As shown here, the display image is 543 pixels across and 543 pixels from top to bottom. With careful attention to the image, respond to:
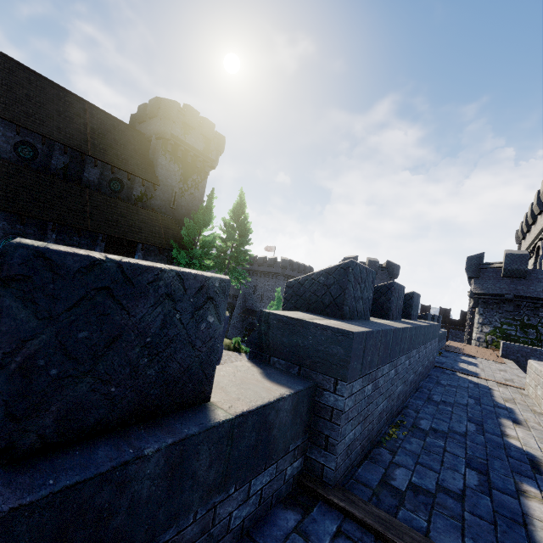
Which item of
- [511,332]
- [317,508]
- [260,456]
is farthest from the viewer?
[511,332]

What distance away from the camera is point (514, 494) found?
3338 mm

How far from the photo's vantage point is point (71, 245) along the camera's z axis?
18.9m

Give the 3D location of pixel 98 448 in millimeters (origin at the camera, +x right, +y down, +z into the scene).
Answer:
(-887, 909, 1396)

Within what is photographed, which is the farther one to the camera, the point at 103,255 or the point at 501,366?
the point at 501,366

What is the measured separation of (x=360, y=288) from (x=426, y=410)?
3287mm

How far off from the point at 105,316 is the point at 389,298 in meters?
6.58

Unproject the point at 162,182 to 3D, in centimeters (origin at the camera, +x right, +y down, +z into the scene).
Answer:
(-1082, -880, 2695)

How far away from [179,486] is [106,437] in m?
0.53

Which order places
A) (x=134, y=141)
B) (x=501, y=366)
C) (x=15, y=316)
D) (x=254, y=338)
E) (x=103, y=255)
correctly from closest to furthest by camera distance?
1. (x=15, y=316)
2. (x=103, y=255)
3. (x=254, y=338)
4. (x=501, y=366)
5. (x=134, y=141)

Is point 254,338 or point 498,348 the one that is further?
point 498,348

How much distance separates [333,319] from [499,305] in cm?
2474

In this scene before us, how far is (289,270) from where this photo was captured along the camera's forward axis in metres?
52.1

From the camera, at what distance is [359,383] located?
3178 mm

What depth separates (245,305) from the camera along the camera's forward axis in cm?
5516

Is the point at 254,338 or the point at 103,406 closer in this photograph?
the point at 103,406

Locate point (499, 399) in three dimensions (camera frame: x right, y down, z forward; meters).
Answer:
(6.31, 3.54, 7.52)

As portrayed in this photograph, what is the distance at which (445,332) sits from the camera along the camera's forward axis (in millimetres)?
17844

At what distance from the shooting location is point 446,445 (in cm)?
431

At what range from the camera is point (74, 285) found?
1331mm

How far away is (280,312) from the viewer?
3670 mm

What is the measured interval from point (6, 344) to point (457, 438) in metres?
6.12

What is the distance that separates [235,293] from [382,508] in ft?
194
